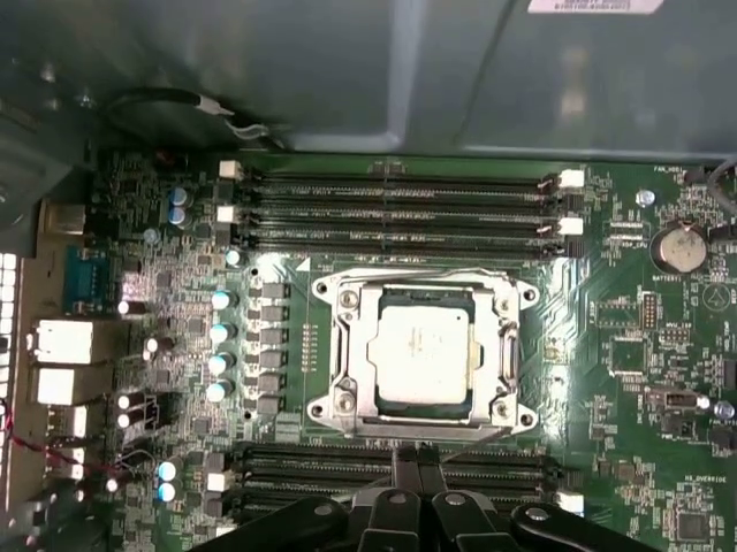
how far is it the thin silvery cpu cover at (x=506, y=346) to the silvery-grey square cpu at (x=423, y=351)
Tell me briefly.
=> 0.037 m
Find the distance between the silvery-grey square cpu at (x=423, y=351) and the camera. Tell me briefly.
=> Approximately 0.200 m.
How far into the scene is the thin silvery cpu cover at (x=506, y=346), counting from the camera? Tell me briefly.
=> The camera is 0.201 m from the thin silvery cpu cover at (x=506, y=346).
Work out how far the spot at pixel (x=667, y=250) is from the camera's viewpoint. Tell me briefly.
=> The camera is 0.200 m from the spot at pixel (x=667, y=250).
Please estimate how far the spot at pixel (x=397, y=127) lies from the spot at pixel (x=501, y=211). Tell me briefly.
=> It comes to 0.060 m.
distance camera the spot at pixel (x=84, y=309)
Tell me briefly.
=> Its depth is about 0.209 m.
